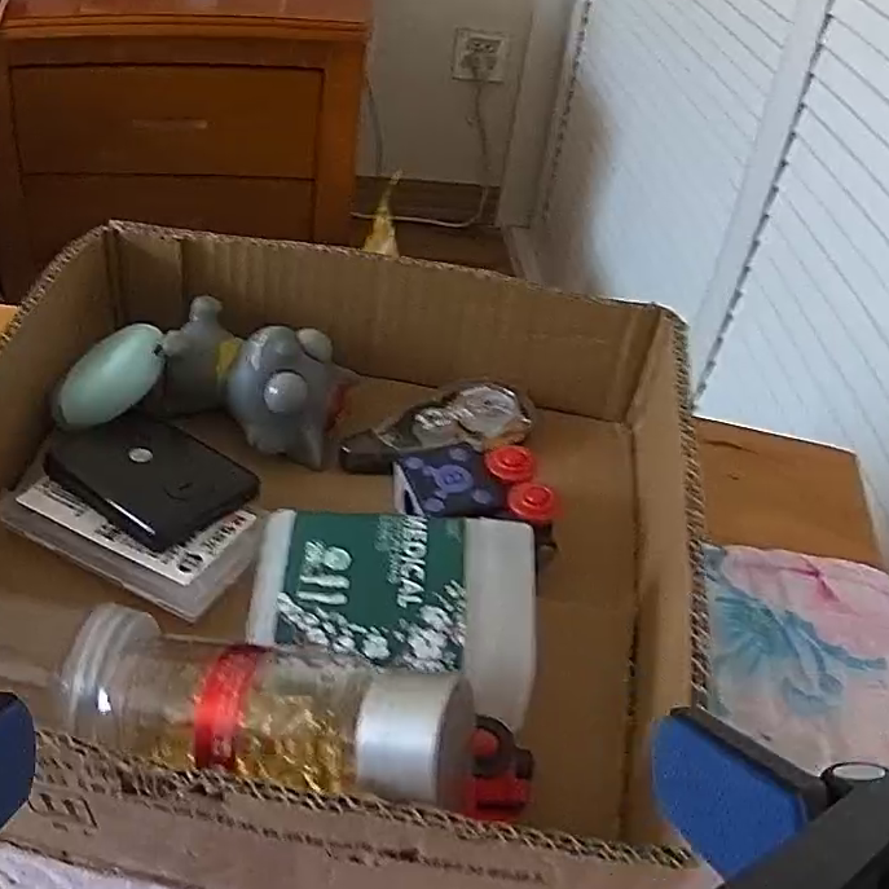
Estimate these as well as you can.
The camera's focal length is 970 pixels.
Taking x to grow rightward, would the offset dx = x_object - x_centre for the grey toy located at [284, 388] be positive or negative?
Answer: Negative
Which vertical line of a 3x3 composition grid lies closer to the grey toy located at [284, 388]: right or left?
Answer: Left
